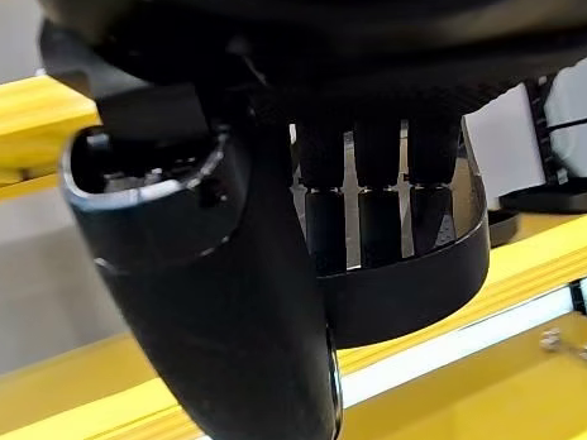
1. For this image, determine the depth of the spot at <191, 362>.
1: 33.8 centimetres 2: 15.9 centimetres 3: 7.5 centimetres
3
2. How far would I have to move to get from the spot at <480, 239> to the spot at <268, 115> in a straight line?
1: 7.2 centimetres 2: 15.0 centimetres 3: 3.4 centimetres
1
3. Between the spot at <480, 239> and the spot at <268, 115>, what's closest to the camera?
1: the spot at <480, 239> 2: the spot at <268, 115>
2
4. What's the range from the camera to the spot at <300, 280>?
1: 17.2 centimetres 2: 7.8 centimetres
2
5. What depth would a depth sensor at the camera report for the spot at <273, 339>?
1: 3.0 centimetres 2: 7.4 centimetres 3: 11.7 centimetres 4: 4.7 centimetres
2
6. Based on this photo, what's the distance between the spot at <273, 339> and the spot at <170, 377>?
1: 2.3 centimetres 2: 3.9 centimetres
1
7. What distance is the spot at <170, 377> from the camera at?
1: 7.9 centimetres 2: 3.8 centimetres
1
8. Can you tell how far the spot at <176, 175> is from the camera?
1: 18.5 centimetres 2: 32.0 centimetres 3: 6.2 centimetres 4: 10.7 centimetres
3
